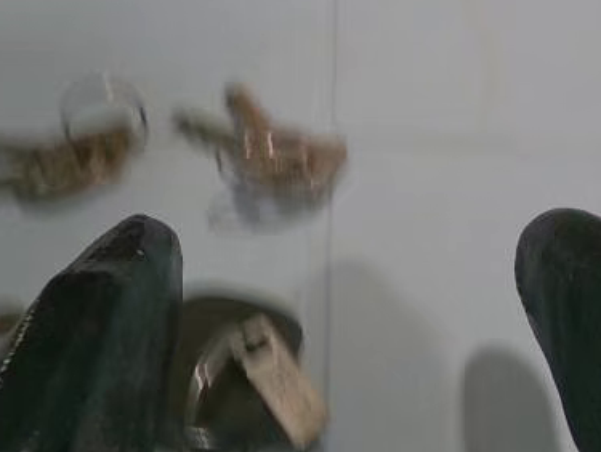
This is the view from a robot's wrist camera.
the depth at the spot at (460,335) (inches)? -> 5 inches or so.
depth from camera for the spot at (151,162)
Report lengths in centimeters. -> I'd say 17 centimeters.
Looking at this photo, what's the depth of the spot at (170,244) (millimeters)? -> I'd say 103 millimeters.
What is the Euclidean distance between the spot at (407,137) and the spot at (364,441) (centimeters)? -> Roughly 8 centimeters.
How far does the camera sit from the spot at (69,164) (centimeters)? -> It's about 17 centimeters away.
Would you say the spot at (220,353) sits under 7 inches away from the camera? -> yes
